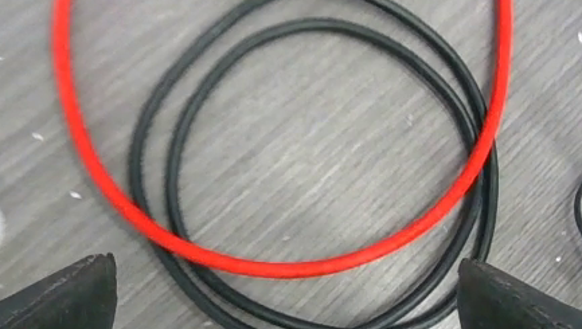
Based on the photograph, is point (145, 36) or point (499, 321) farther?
point (145, 36)

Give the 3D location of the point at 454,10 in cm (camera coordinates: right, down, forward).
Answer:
(7.3, -6.8, 26.1)

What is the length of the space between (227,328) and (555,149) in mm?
160

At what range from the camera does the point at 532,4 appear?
0.267 m

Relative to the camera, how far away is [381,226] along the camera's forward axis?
0.768ft

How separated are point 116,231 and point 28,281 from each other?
0.036 m

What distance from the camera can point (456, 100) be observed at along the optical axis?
24.6cm

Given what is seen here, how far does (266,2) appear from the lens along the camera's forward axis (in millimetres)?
247

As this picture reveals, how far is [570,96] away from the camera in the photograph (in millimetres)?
260

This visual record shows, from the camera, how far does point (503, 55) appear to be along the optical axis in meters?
0.251

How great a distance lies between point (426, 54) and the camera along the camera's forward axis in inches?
10.01

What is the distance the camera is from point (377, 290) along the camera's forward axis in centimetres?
22.8

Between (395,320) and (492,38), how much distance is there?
133 millimetres

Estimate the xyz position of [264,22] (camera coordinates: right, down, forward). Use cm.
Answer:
(-1.1, -5.9, 24.7)

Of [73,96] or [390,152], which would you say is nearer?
[73,96]

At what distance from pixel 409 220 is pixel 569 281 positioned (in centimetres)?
7.3
